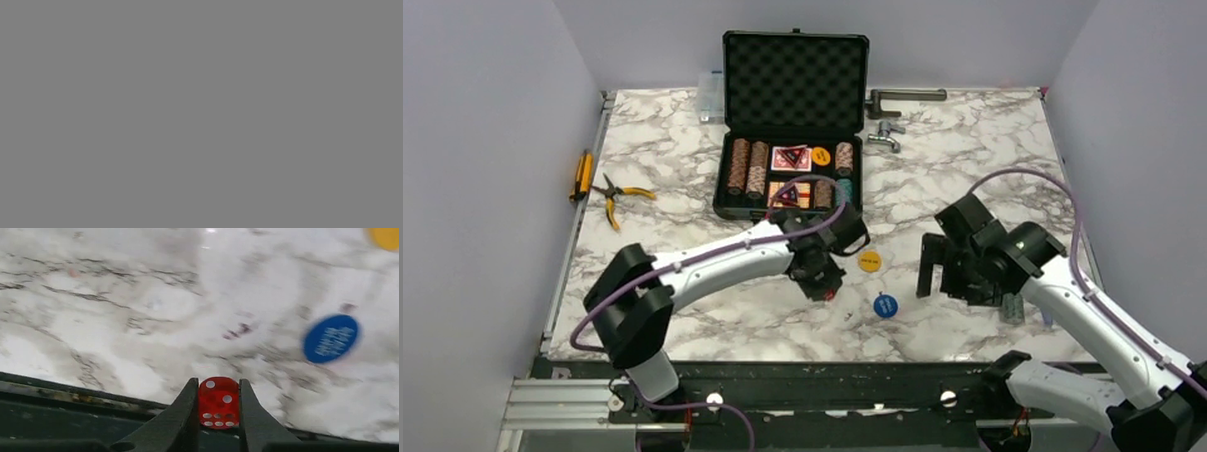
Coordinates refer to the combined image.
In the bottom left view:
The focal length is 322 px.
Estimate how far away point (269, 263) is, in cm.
20.2
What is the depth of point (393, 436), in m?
0.40
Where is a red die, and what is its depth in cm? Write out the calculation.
Location: (217, 403)
Endpoints: (218, 377), (218, 429)
Size in pixels = 429 - 377 = 52 px
Actual size: about 2.3 cm
Distance = focal length * actual size / size in pixels = 322 * 2.3 / 52 = 14.2 cm
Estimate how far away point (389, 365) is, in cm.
30.1
